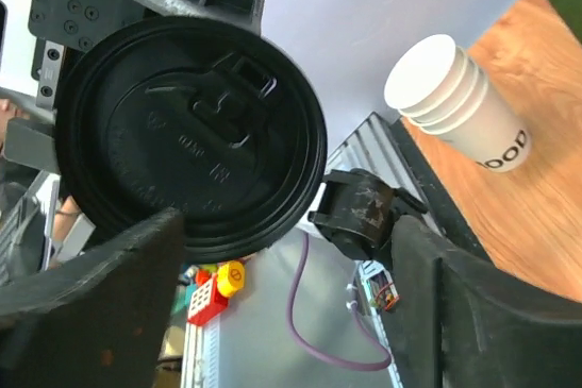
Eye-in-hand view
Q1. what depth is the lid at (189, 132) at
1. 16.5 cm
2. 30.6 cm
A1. 1.

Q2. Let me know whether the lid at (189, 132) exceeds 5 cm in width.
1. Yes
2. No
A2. 1.

